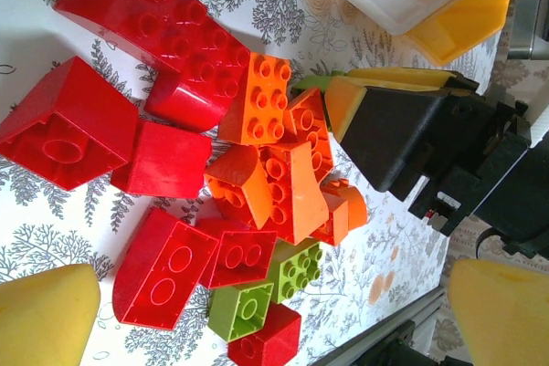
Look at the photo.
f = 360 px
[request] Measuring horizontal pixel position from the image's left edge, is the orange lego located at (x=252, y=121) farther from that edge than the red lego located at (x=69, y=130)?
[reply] yes
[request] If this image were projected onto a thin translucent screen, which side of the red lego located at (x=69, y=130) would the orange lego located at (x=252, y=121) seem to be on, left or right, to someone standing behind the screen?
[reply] left
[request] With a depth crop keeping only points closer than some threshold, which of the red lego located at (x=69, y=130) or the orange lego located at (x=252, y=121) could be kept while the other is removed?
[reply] the red lego
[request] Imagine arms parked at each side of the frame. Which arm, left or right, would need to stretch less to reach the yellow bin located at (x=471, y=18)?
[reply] right
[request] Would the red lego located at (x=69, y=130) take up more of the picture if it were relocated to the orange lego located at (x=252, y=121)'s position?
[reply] no
